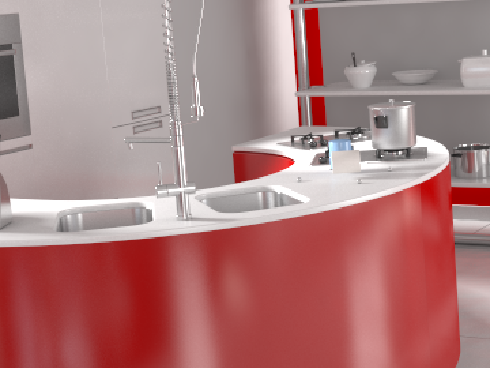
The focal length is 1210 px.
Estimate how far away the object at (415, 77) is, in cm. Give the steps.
Edge pixels: (392, 75), (435, 75)
Physical size ≈ 25.5 cm
Size in pixels = 435 - 392 = 43 px
Depth = focal length × physical size / size in pixels = 1210 × 25.5 / 43 = 717.6 cm
